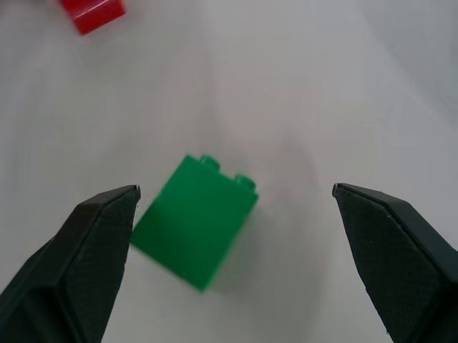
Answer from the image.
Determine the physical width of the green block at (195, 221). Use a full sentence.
To fit around the green block at (195, 221), the fingers should spread 32 mm.
